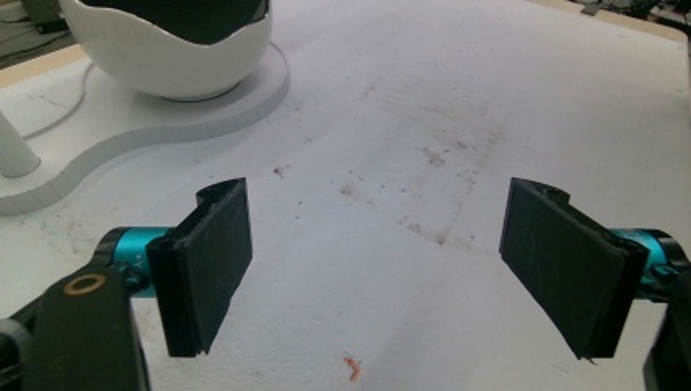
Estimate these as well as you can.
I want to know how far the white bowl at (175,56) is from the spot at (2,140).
roughly 10.8 cm
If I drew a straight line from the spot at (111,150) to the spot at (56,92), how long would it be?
Around 10.6 cm.
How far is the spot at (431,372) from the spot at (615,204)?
Approximately 18.9 cm.
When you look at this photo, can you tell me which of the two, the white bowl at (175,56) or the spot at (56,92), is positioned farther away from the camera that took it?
The spot at (56,92) is farther.
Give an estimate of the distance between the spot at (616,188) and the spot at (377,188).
Around 18.2 cm, point to point.
